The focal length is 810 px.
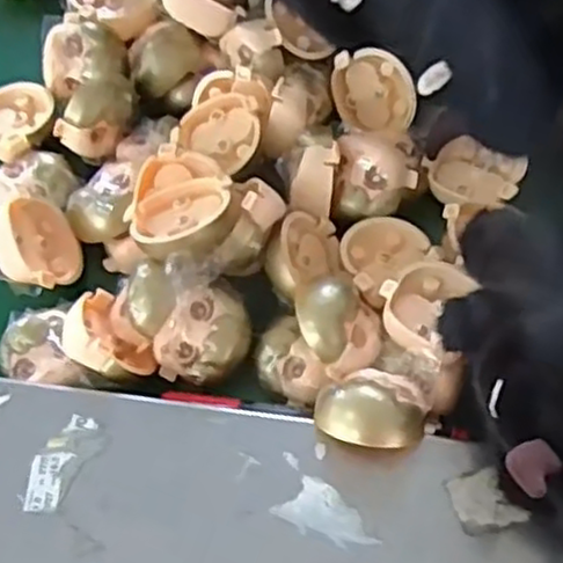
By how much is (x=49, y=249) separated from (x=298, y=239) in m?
0.13

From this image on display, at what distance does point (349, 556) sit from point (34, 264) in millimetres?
214

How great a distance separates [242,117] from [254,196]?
0.07 m

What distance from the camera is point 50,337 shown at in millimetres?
394

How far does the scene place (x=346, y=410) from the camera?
34.7 cm

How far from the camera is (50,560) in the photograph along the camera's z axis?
1.071ft

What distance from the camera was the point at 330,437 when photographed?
1.147 feet

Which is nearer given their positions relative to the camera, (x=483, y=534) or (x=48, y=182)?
(x=483, y=534)

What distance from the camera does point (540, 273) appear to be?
34.0 cm

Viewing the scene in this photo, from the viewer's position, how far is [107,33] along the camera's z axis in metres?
0.48

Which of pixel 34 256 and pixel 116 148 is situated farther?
pixel 116 148

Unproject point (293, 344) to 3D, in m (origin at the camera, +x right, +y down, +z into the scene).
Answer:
(0.006, 0.030, 0.387)

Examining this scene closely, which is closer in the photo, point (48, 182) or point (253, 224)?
point (253, 224)

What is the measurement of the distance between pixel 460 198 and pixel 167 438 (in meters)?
0.20

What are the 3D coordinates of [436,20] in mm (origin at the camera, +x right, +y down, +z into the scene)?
(77, -128, 419)

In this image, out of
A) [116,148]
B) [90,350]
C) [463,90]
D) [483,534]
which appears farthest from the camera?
[116,148]

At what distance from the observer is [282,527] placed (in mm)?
329

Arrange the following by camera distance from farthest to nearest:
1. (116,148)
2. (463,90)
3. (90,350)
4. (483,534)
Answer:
(116,148)
(463,90)
(90,350)
(483,534)

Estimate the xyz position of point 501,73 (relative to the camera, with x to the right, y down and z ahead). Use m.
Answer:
(0.103, -0.097, 0.395)

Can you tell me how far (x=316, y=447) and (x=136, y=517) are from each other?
0.08m

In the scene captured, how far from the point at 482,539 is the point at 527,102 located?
0.686 feet

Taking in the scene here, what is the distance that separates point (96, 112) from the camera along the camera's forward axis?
446mm

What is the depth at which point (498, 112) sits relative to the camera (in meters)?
0.40
